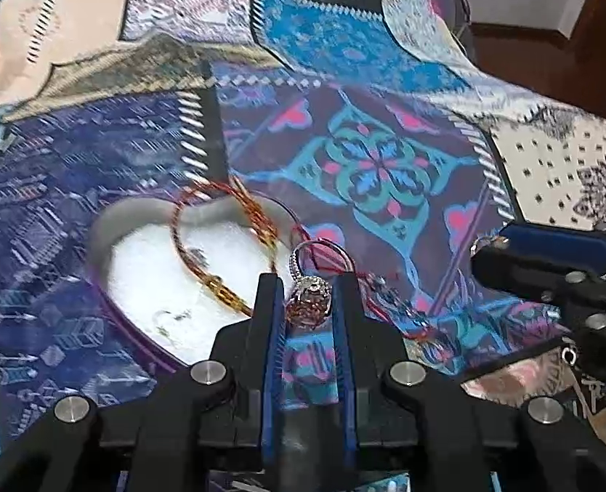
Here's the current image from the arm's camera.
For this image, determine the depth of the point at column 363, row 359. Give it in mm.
89 millimetres

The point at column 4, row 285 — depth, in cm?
19.0 centimetres

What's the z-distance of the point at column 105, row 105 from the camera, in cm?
26.3 centimetres

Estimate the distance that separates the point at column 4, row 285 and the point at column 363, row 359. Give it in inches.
7.6 inches

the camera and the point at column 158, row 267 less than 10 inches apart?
yes

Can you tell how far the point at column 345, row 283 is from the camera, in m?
0.118 metres

